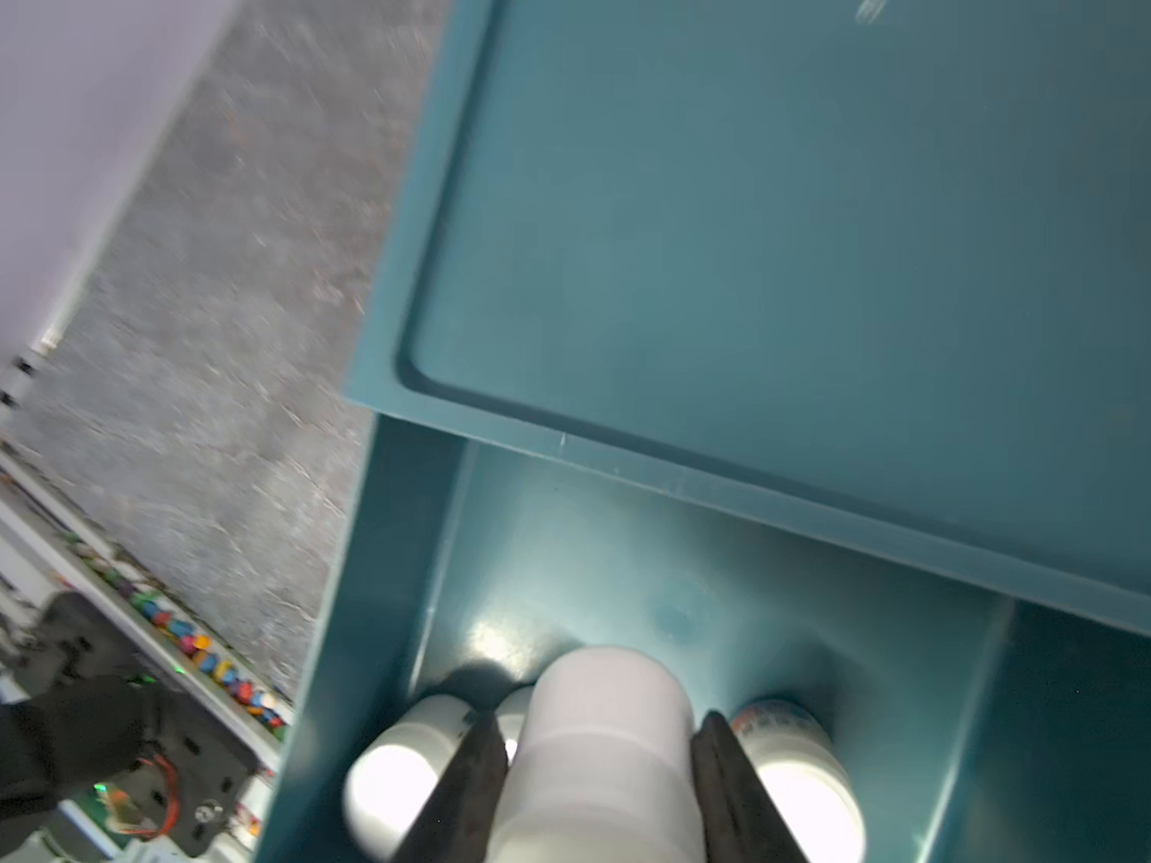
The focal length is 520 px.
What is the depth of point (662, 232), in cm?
10.6
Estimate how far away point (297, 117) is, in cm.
38.0
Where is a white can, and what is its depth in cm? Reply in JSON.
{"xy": [785, 742], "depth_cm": 14.4}
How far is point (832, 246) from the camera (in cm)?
10.1
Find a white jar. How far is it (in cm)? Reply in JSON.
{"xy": [595, 855], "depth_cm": 6.2}
